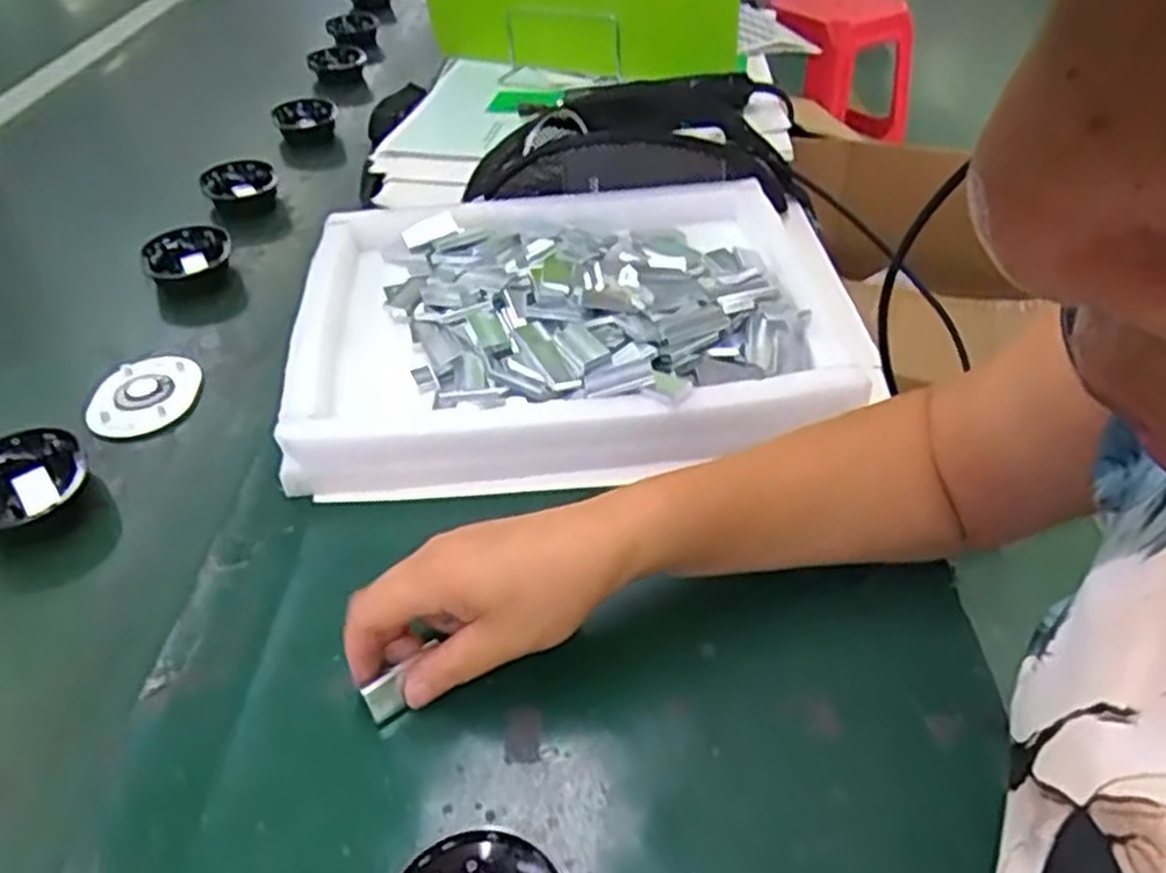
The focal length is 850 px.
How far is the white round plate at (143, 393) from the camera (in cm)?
59.8
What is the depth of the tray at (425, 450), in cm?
61.0
